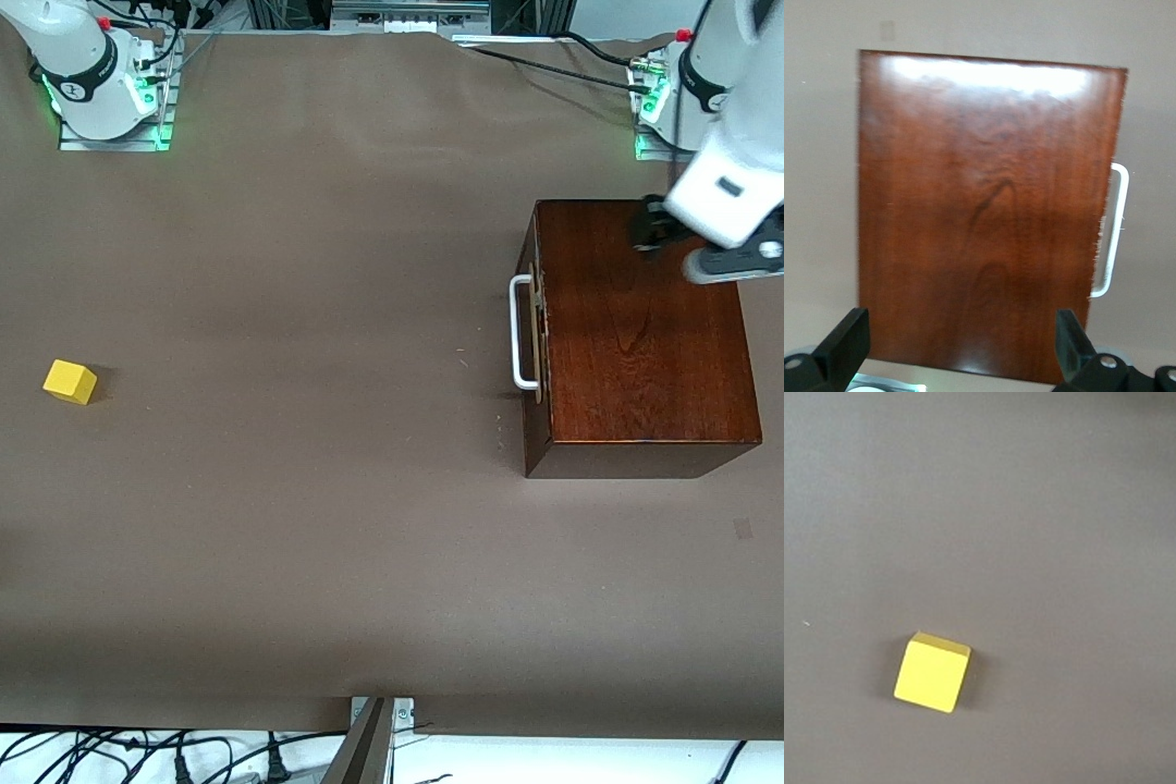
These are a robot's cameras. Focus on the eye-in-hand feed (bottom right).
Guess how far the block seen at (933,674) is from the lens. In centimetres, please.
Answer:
Approximately 49.8 centimetres.
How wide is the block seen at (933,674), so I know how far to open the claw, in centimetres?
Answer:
Approximately 5.1 centimetres.
